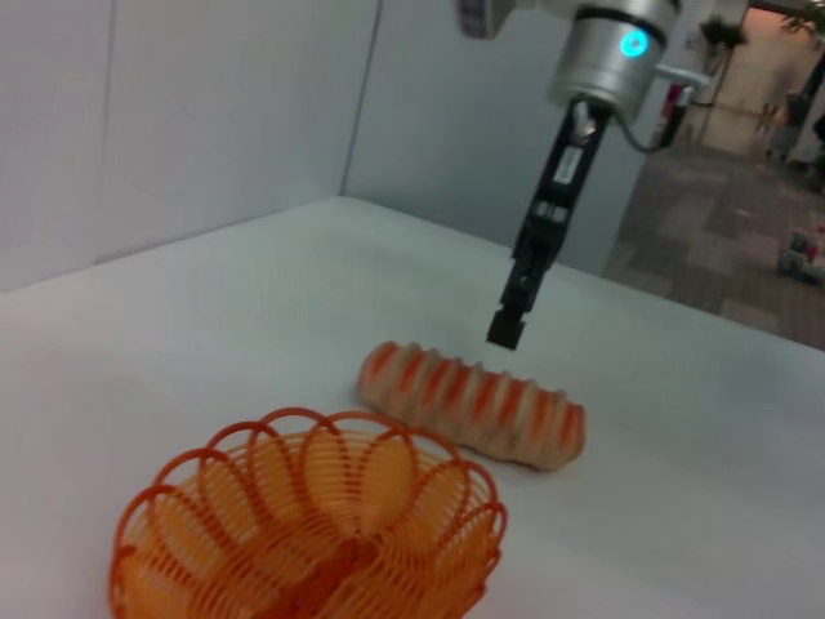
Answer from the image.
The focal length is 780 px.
Tell me the width of the bread at 476,401 in the real world. (Unit: cm) Digits only.
4.8
Now determine: the basket at 311,529 or the bread at 476,401, which is farther from the camera?
bread
How long would the bread at 476,401 be if I held it up to a ruler? (Unit: cm) Digits only.
13.4
What's the distance between the basket at 311,529 and the bread at 476,401? (Unit: cm) Digits only.
13.8
